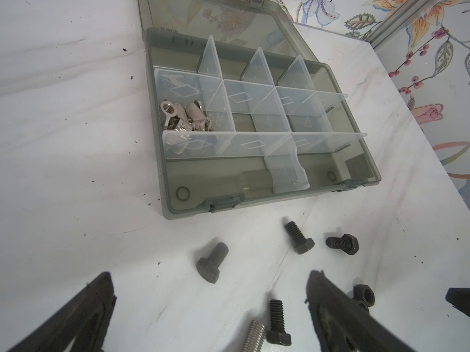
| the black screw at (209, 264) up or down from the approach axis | down |
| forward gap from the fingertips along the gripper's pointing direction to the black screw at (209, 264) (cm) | 6.4 |
